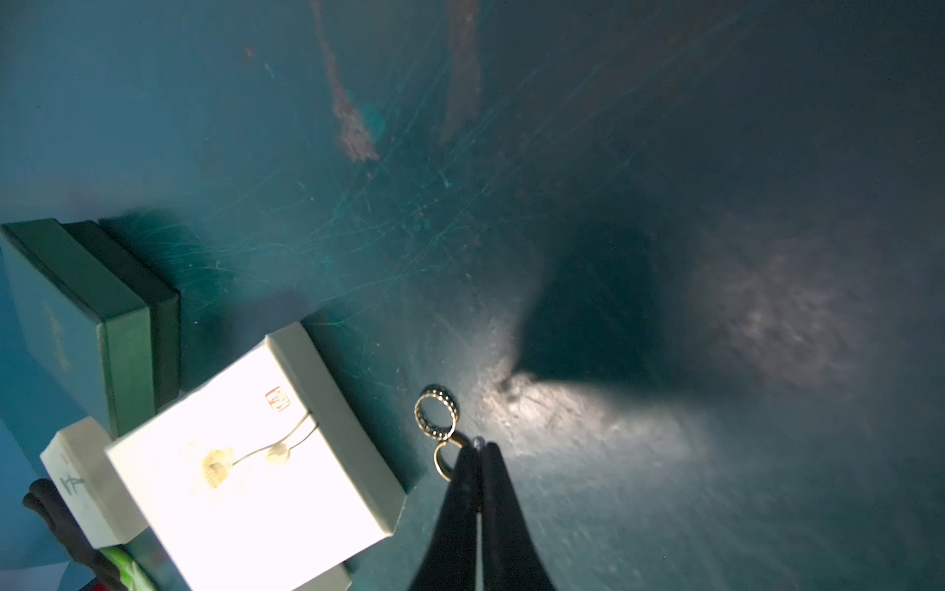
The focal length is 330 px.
<question>From the fingertips, how would one move along the gripper's axes to arrive at the white box near (257, 522)?</question>
<answer>0.087 metres to the left / 0.051 metres down / 0.016 metres forward</answer>
